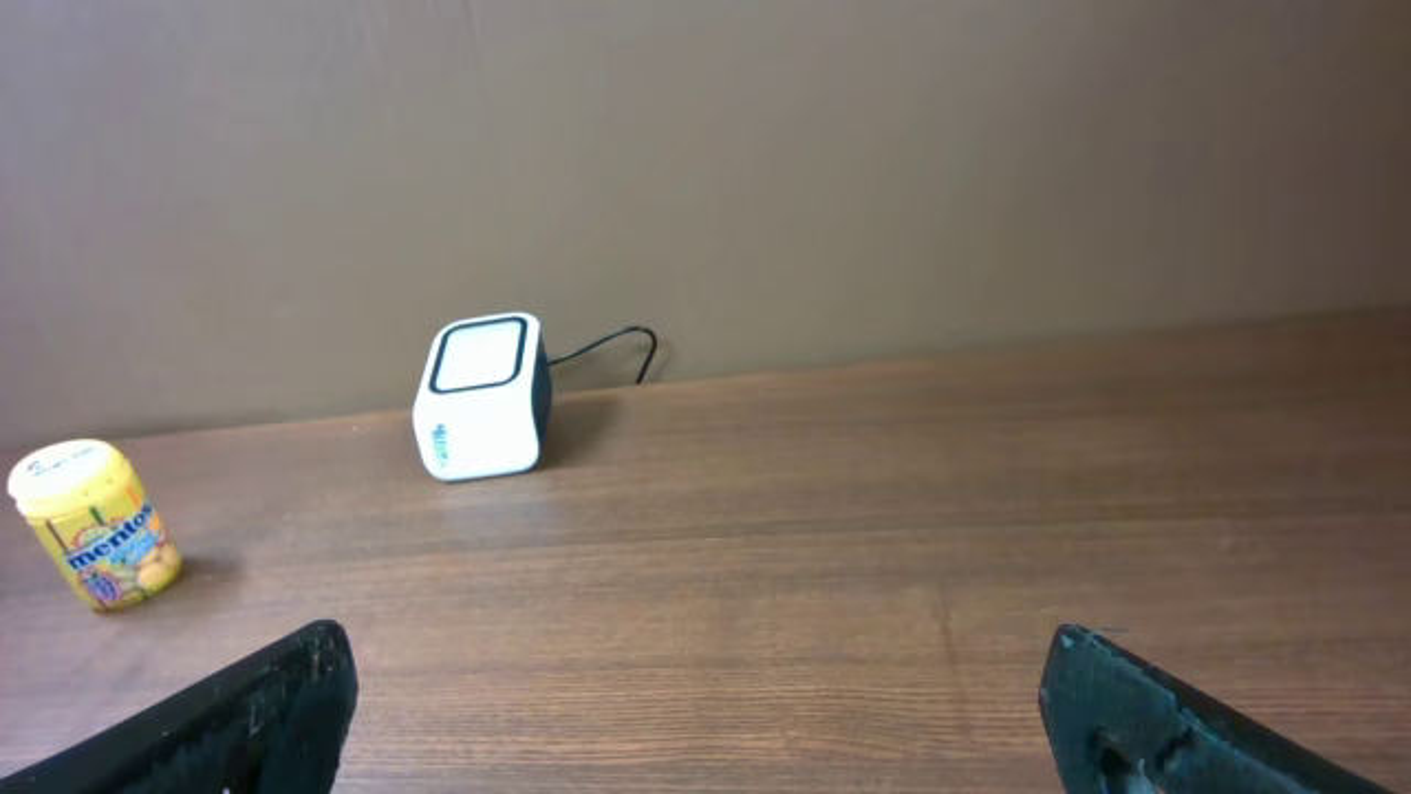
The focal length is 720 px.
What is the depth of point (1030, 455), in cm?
45.7
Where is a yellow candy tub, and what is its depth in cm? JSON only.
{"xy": [93, 526], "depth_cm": 42.6}
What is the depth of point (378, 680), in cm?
36.0
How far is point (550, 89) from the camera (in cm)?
56.1
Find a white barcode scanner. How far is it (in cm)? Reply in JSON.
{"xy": [479, 398], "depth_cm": 51.6}
